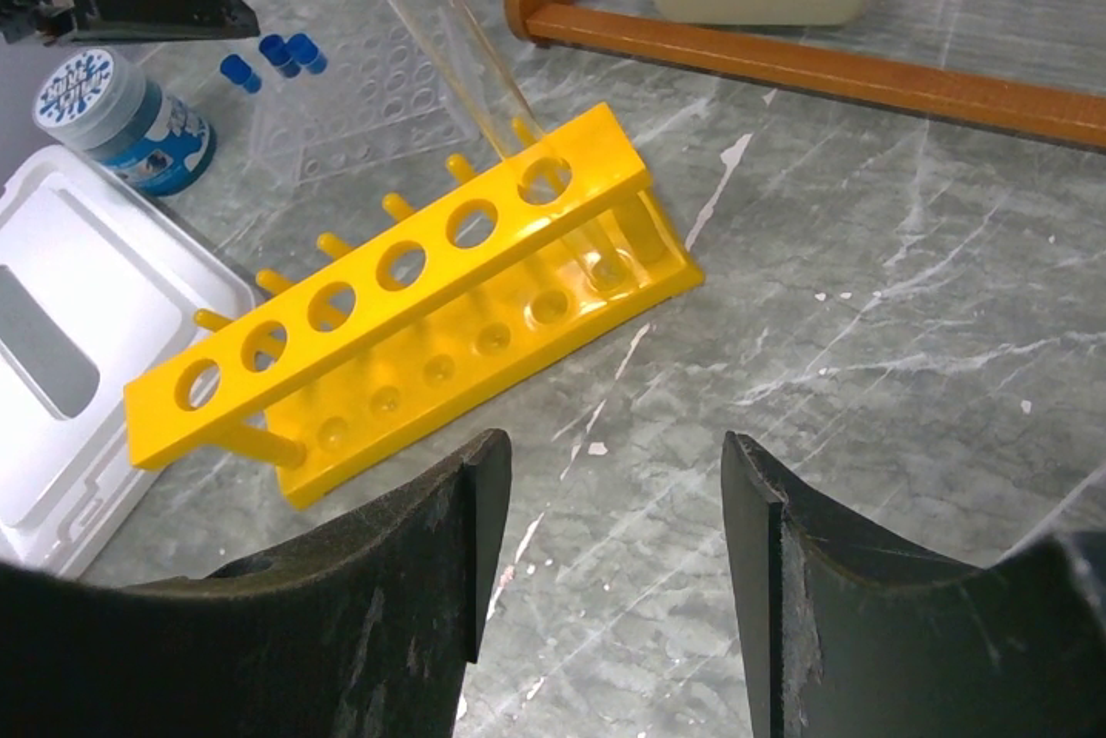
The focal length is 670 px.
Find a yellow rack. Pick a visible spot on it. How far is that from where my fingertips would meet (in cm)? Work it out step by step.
Where the fingertips would meet: at (614, 450), depth ~ 14.9 cm
Yellow rack: at (308, 353), depth ~ 25.2 cm
Forward = object depth - fingertip depth = 25.2 - 14.9 = 10.3 cm
Right of the fingertips ~ -12.0 cm
Down from the fingertips ~ -2.4 cm
Total distance = sqrt(forward**2 + right**2 + down**2) = sqrt(10.3**2 + (-12.0)**2 + (-2.4)**2) = 16.0 cm
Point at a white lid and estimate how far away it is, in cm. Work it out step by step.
Position in the image: (91, 93)
Edge pixels: (60, 141), (117, 55)
Size in pixels = sqrt((117 - 60)**2 + (141 - 55)**2) = 103 px
True size ~ 6.2 cm
Depth = focal length * true size / size in pixels = 670 * 6.2 / 103 = 40.3 cm
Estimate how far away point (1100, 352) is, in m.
0.261
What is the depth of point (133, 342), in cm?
39.0
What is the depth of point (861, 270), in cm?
29.9
